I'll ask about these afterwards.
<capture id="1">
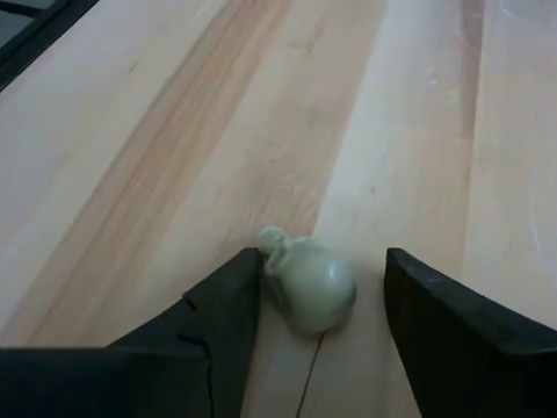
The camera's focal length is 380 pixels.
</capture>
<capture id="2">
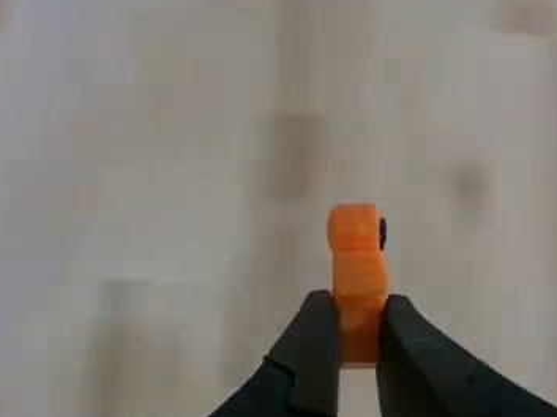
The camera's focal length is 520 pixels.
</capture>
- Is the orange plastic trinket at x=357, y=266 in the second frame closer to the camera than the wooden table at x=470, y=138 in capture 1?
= yes
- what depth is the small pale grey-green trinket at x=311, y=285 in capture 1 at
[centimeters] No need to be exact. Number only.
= 9
